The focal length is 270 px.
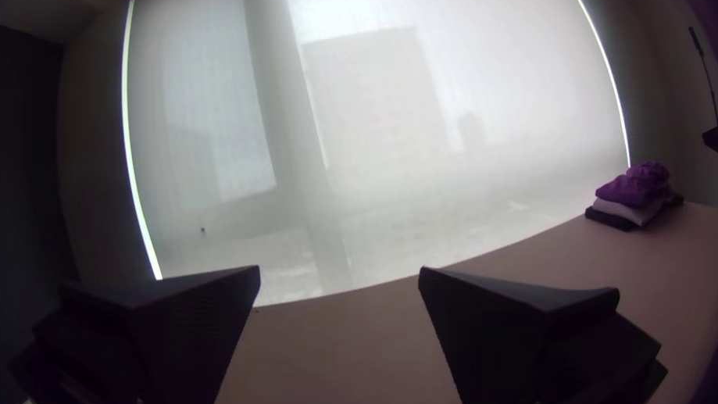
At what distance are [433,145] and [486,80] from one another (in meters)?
0.270

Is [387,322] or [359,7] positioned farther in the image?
[359,7]

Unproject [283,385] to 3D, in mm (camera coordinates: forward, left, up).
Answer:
(277, 92, -236)

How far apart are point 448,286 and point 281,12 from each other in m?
0.803

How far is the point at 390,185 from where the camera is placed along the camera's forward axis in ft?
2.179

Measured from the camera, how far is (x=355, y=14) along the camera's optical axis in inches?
24.19

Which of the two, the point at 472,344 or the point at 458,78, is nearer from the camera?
the point at 472,344

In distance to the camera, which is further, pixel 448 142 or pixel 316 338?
pixel 448 142

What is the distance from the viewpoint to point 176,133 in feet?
2.034

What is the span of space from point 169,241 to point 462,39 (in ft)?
3.416

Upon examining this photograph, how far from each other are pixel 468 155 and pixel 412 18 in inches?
16.39

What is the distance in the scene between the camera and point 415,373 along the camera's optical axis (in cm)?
26.5

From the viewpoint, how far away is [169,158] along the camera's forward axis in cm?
62.6

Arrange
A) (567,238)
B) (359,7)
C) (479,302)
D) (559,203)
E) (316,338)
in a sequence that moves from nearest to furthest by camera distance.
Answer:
(479,302)
(316,338)
(567,238)
(359,7)
(559,203)

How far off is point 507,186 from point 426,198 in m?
0.254

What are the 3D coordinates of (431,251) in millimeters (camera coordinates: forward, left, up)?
(686, -193, -129)

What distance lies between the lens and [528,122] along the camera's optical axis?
674mm

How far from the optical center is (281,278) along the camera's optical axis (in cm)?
66.6

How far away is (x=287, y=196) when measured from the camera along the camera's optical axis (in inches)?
25.63

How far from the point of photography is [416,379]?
255 mm

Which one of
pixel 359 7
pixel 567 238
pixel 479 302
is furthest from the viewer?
pixel 359 7

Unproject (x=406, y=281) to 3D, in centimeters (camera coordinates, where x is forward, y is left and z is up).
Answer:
(52.7, -9.9, -16.1)

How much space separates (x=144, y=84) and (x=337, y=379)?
0.941m
